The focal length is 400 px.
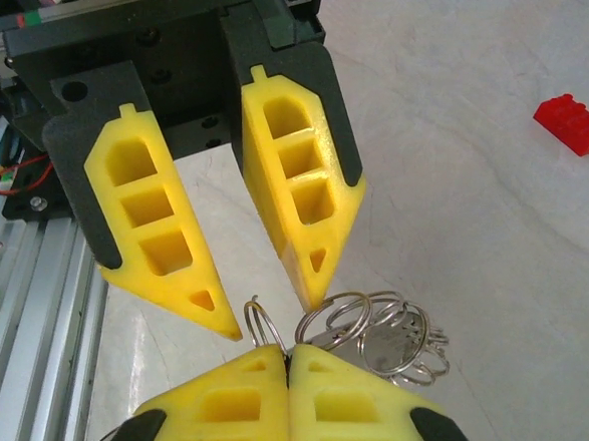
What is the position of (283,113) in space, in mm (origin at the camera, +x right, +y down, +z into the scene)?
(-3, -29, 108)

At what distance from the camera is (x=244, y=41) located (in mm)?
104

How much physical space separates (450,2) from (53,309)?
617 mm

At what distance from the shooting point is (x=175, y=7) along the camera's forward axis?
0.336ft

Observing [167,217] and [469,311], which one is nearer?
[167,217]

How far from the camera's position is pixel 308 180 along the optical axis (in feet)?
0.34

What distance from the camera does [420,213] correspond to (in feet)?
1.15

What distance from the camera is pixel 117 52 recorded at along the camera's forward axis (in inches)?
3.99

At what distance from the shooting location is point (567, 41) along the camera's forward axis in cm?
49.7

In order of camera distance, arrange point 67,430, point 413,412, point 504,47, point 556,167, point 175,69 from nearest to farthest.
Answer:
point 413,412, point 175,69, point 67,430, point 556,167, point 504,47

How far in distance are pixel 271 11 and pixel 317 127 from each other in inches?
1.38

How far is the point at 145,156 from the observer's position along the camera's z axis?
0.10m

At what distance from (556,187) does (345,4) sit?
382 mm

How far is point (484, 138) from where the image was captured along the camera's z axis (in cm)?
40.2

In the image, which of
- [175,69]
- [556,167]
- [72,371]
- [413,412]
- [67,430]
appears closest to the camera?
[413,412]

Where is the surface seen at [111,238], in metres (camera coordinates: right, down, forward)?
(-0.044, 0.004, 0.093)

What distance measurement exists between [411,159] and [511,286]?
145 mm

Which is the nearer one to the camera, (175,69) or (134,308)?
(175,69)

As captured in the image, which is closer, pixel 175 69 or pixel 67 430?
pixel 175 69

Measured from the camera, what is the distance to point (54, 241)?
1.114ft

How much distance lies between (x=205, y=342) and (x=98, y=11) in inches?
9.27

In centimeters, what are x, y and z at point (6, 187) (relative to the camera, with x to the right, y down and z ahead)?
(-27.4, -3.1, 36.3)

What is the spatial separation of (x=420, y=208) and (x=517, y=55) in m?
0.28
